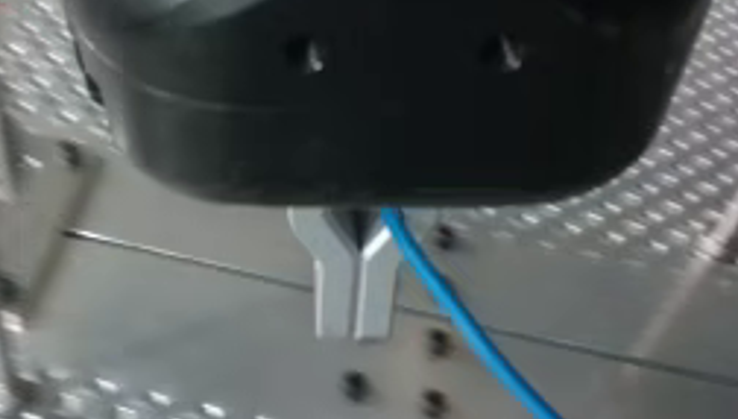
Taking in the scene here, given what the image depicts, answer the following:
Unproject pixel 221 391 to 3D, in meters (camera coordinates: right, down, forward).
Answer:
(-0.055, 0.067, 0.324)

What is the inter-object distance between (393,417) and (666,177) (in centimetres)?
21.3

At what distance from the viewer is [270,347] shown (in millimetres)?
342

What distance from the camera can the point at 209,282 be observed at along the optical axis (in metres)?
0.36

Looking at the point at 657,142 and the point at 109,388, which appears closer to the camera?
the point at 109,388

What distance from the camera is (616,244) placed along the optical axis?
422 mm

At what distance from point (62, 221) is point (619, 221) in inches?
10.06

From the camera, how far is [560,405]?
350 millimetres

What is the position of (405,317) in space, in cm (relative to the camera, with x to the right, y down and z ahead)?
(1.5, 4.5, 36.6)

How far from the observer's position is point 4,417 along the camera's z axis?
299 mm

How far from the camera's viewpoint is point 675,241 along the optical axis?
43.2 centimetres

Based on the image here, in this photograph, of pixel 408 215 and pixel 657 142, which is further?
pixel 657 142

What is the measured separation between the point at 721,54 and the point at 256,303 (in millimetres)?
348

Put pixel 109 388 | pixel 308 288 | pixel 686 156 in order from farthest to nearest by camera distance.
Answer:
pixel 686 156
pixel 308 288
pixel 109 388

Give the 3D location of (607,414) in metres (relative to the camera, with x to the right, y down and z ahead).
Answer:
(0.092, 0.079, 0.351)

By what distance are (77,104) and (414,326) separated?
0.20 metres

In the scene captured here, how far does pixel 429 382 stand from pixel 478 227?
9.3 cm

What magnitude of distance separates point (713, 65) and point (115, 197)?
35.9 cm

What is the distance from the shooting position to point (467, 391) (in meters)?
0.35

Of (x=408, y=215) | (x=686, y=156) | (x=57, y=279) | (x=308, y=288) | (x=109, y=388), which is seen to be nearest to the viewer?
(x=109, y=388)

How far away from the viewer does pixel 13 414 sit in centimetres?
30.0

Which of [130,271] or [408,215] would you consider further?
[408,215]

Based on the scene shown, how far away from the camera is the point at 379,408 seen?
33.3cm
